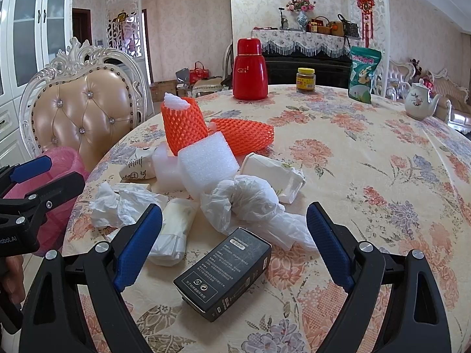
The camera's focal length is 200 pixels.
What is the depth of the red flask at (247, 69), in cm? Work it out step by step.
Physical size ≈ 12.3 cm
Opposite edges: (233, 69), (266, 69)
Size in pixels = 266 - 233 = 33 px
Distance from the camera = focal length × physical size / size in pixels = 200 × 12.3 / 33 = 74.5 cm
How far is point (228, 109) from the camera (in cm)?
65.3
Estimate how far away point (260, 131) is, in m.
0.37
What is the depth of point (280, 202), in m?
0.27
